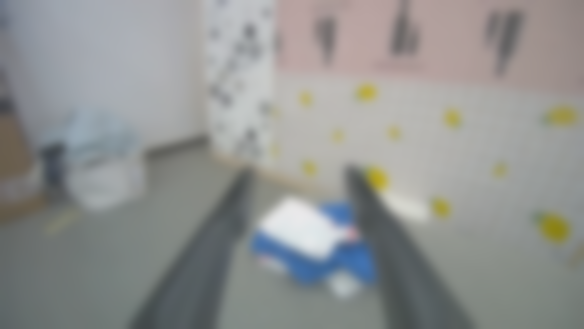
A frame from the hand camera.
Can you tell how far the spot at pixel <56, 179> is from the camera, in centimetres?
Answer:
107.9 cm
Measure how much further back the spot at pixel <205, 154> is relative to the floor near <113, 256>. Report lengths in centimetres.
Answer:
94.8 cm
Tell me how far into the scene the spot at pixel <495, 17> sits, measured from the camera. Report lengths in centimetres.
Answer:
62.4 cm
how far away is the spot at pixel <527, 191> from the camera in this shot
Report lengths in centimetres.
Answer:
69.0 cm
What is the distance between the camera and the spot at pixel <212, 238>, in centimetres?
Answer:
6.9 cm
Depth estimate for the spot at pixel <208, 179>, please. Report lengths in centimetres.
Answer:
136.2 cm
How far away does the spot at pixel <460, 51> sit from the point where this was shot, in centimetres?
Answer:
69.5 cm
